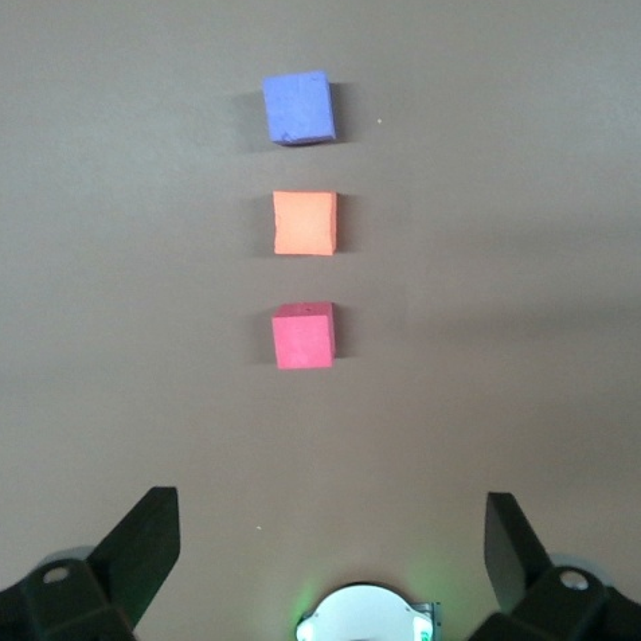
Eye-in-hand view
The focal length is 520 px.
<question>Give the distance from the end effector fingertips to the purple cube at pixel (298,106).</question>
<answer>I'd put it at 0.435 metres.</answer>
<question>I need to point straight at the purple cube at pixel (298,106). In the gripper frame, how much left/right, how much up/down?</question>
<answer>The gripper should go 0.054 metres left and 0.241 metres up.</answer>
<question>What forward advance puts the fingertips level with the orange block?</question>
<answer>The orange block is 0.381 metres ahead.</answer>
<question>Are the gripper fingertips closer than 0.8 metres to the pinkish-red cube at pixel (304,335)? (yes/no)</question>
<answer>yes</answer>
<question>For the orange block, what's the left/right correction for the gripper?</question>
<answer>It comes to 0.053 metres left.</answer>
